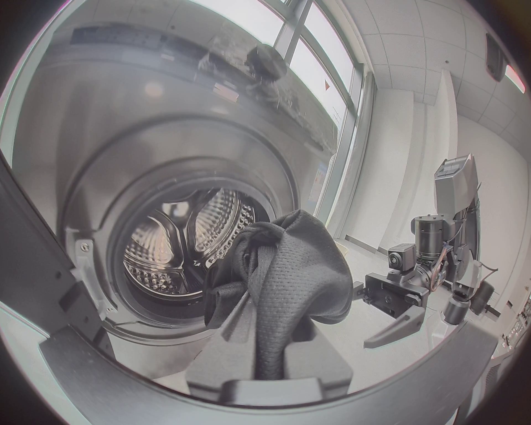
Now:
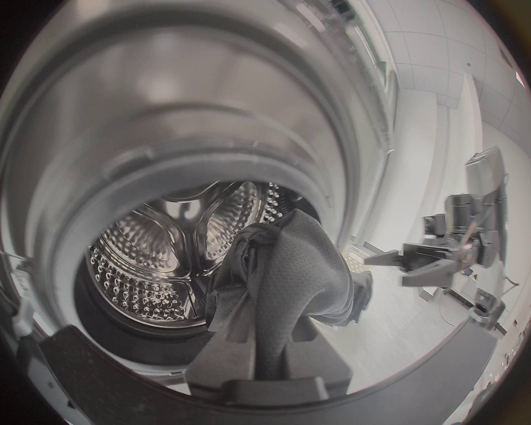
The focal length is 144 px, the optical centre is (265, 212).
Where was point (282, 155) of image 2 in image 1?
[230, 176]
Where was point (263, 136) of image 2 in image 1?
[220, 169]
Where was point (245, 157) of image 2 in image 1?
[211, 180]
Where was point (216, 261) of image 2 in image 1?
[204, 252]
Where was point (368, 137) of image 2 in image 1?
[298, 153]
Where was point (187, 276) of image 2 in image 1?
[180, 266]
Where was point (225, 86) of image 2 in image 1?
[201, 151]
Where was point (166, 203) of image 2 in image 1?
[162, 204]
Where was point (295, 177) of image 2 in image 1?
[238, 186]
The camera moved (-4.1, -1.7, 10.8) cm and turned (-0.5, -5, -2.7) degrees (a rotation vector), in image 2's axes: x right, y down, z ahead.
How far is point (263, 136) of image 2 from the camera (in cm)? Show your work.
Same point in image 1: (220, 169)
Lens distortion: too large to triangulate
Depth ≈ 7.9 cm
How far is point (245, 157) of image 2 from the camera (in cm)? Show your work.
Same point in image 1: (211, 180)
Lens distortion: small
Corrected for the turn = (211, 180) rotated by (0.5, 5, 2.7) degrees = (226, 177)
Parallax in y = 177 - 157 = 20 px
Pixels from centre = 177 - 212 = -35 px
Depth = (focal length · move down - pixels from centre · move ahead) / parallax = (144 · (-1.7) - (-35) · 10.8) / 20 = (-244.8 - (-378)) / 20 = 133.2 / 20 = 6.7 cm
